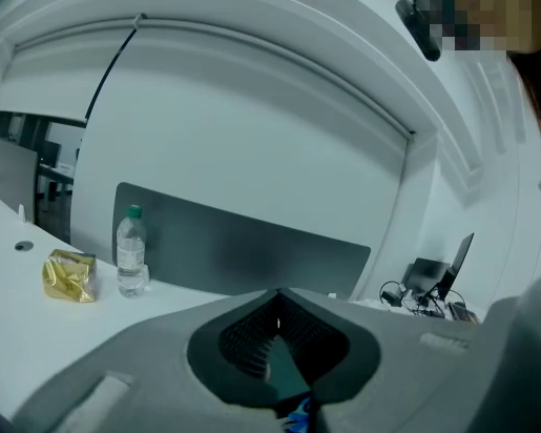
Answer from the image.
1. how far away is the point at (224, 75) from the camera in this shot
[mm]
About 539 millimetres
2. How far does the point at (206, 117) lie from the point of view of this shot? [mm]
About 566 millimetres
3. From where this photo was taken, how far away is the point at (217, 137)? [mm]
About 592 millimetres
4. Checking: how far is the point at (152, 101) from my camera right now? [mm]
About 499 millimetres
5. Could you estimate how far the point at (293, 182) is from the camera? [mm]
About 694 millimetres
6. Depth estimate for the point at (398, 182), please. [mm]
About 838 millimetres
